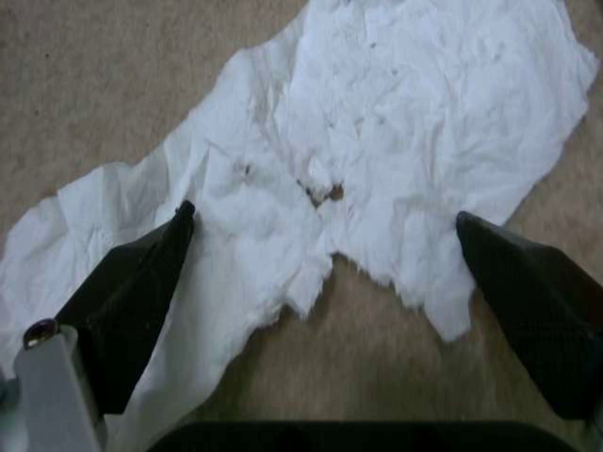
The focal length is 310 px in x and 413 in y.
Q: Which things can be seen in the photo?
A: A torn, crumpled white tissue and the dark fingers of a gripper.
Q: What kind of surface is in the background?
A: A plain brownish surface
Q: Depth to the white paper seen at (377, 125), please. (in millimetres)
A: About 124 mm
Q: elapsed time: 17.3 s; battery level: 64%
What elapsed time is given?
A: 17.3 s
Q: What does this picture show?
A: A gripper with dark fingers is held over a crumpled, torn piece of white tissue-like paper on a brownish surface.
